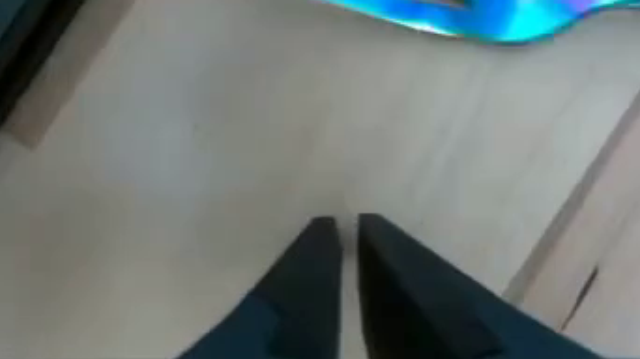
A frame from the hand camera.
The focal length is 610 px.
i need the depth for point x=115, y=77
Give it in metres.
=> About 0.093 m
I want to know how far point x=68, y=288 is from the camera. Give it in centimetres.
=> About 9.6 cm
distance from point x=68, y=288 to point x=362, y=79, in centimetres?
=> About 5.7 cm
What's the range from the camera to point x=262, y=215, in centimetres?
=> About 9.7 cm
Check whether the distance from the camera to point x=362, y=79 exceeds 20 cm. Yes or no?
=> No
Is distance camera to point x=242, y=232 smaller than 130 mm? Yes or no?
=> Yes
